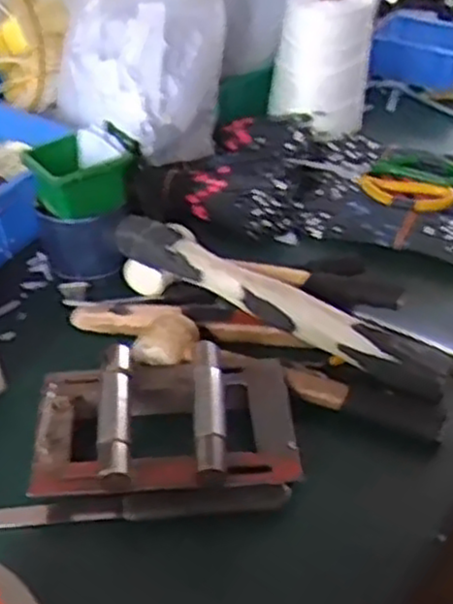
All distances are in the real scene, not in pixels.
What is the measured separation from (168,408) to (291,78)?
1.682 ft

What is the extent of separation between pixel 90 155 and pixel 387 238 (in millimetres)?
308

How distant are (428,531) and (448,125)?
1.932 ft

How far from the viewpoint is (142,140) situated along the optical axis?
86.1cm

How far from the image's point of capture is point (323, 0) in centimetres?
91.9

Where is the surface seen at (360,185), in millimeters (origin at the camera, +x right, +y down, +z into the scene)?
(140, -119, 834)

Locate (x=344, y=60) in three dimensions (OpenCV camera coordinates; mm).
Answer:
(138, -283, 962)

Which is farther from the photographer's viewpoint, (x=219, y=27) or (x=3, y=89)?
(x=3, y=89)

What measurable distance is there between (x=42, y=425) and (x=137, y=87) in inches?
17.67

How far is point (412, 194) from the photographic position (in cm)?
80.3

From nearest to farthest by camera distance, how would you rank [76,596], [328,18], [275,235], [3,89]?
[76,596] < [275,235] < [328,18] < [3,89]

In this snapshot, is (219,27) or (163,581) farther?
(219,27)

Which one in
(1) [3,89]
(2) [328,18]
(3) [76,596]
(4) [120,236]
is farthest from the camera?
(1) [3,89]

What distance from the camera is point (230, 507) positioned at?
1.709 feet

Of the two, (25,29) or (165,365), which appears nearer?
(165,365)

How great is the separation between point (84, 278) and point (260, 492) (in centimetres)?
34.5

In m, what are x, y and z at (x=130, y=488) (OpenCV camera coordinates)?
(-0.068, 0.132, 0.504)

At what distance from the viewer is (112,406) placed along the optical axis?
1.761ft

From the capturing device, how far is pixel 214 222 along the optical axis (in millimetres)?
833

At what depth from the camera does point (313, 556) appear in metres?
0.637

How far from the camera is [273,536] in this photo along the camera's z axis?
635mm

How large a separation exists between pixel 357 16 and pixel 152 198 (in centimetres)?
34.5

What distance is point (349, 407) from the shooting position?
1.941 feet
